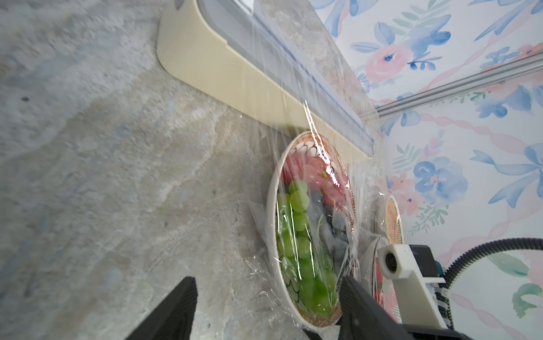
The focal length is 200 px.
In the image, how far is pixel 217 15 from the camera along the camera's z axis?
0.12 meters

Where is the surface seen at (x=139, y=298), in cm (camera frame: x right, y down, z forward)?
(-7.9, 7.2, 11.9)

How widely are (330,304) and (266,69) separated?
0.21 metres

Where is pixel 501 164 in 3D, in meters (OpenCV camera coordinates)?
(0.676, -0.017, 0.595)

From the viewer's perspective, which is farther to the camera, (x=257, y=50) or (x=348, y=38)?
(x=348, y=38)

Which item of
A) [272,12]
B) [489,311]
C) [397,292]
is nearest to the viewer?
[397,292]

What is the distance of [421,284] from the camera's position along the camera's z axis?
19.2 centimetres

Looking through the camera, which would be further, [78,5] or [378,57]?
[378,57]

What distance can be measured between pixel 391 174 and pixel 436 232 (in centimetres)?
22.3

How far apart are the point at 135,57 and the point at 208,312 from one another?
178 mm

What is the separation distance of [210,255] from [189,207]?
3.9 cm

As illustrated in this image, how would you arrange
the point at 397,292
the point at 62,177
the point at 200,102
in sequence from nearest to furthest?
the point at 62,177 < the point at 200,102 < the point at 397,292

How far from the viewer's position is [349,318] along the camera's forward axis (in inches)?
3.35

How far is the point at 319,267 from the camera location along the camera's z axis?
196mm

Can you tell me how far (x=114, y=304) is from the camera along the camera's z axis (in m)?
0.11

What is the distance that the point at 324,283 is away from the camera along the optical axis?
0.644 ft

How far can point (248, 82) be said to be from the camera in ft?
0.54

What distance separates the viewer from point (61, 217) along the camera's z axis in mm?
99

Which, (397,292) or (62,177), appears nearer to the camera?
(62,177)

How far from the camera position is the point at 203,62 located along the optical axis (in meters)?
0.14

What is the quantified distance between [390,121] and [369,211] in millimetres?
464

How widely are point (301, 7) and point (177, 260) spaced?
414 millimetres

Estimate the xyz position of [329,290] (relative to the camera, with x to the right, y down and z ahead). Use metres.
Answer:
(0.057, 0.111, 0.198)
